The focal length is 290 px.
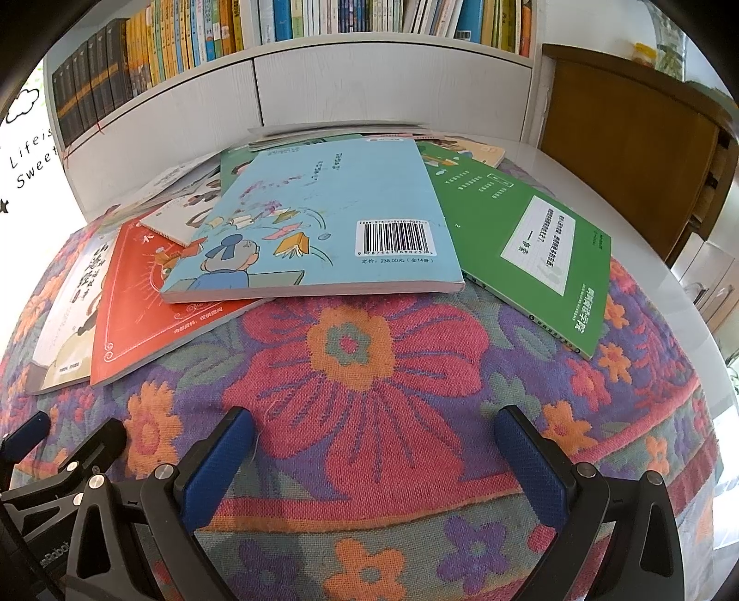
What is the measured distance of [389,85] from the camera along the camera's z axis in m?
0.341

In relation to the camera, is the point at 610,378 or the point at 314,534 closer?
the point at 314,534

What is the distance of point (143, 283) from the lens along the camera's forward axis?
0.153m

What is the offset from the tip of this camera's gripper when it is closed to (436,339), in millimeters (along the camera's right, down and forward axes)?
(28, -31, 0)

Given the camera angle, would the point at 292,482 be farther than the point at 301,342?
No

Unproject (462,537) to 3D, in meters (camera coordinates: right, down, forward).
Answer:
(0.032, 0.076, 0.078)

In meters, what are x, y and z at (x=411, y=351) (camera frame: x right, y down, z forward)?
(0.017, 0.011, 0.126)

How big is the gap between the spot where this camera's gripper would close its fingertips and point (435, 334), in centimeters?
4.3

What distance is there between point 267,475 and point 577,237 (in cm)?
25.8

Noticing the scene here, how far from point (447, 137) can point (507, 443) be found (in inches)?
14.66

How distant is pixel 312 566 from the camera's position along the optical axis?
7.2 cm

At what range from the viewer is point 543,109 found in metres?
0.353

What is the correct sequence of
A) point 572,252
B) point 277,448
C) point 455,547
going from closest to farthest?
point 455,547, point 277,448, point 572,252

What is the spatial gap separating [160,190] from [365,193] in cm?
27.0

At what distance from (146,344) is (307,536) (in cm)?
13.0

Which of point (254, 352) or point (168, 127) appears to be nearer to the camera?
point (254, 352)

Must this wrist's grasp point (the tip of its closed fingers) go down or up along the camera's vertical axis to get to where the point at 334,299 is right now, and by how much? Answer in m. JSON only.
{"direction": "up", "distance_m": 0.050}

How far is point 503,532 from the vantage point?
0.077 metres

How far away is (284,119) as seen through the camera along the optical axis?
1.199ft

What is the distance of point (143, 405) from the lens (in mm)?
108

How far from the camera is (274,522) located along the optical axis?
8.2cm

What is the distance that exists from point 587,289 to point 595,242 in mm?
74

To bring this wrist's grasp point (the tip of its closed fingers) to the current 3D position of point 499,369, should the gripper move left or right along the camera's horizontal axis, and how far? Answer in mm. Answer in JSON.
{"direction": "right", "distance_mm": 57}

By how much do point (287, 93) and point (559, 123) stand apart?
1.565 feet

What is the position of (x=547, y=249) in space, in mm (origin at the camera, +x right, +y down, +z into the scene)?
(120, -53, 165)

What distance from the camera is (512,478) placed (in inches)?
3.55

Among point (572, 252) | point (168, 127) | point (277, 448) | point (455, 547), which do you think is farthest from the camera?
point (168, 127)
